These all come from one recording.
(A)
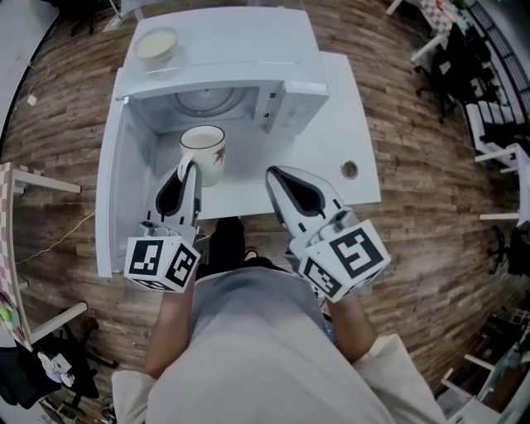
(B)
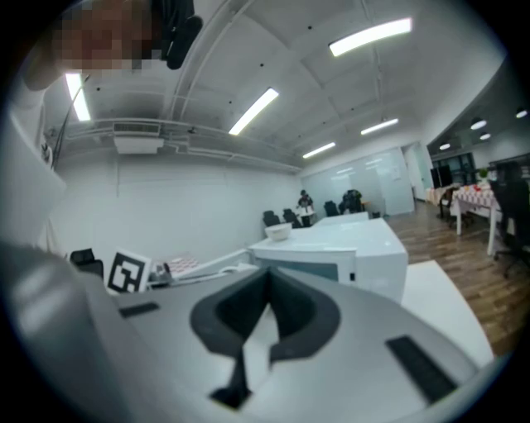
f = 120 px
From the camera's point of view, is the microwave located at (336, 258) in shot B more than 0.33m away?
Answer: No
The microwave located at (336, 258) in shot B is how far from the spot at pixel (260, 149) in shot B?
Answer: The actual distance between the spot at pixel (260, 149) in shot B and the microwave located at (336, 258) in shot B is close to 4.49m.
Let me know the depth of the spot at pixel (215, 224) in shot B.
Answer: The spot at pixel (215, 224) in shot B lies at roughly 2.95m from the camera.
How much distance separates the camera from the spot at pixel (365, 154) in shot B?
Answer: From where the picture was taken, the spot at pixel (365, 154) in shot B is about 3.75m away.
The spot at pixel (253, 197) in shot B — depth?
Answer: The z-distance from the camera to the spot at pixel (253, 197) in shot B is 3.90m.
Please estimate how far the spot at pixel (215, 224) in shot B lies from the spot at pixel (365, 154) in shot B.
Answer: Going straight from the spot at pixel (215, 224) in shot B to the spot at pixel (365, 154) in shot B covers 5.57m.
